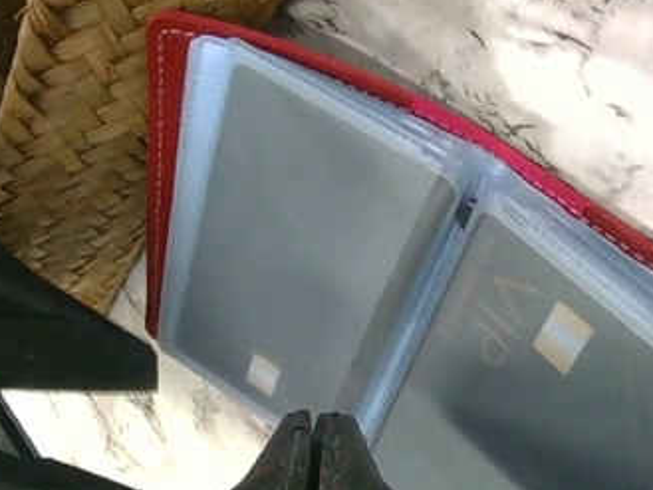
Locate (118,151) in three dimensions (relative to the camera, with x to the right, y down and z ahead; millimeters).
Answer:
(-53, -23, 204)

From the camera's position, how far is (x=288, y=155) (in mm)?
167

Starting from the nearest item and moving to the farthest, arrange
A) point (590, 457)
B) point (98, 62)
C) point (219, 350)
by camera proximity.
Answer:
point (590, 457)
point (98, 62)
point (219, 350)

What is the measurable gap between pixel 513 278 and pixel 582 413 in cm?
2.7

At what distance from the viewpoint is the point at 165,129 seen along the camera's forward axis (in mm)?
186

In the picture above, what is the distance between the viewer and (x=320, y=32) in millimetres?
189

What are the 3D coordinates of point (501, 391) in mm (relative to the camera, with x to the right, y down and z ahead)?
(33, 28, 146)

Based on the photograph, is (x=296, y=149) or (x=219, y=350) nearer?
(x=296, y=149)

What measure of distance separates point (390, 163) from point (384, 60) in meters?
0.031

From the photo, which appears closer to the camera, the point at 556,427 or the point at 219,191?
the point at 556,427

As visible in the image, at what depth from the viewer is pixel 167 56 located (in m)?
0.173

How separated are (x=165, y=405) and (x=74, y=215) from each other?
9.0 cm

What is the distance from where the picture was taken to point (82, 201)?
0.216 m

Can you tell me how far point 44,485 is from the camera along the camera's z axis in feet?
0.547

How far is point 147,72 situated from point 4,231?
6.8cm

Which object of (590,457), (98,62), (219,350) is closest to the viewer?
(590,457)

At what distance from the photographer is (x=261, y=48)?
0.541 ft

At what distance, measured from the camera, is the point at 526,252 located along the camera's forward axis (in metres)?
0.137

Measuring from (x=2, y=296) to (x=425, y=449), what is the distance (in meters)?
0.109

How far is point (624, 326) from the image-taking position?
0.124 metres

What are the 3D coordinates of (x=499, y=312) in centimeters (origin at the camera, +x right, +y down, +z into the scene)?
(3.2, 1.3, 14.4)

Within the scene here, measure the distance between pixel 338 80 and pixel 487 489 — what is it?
0.089 meters

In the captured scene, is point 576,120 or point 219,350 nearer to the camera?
point 576,120
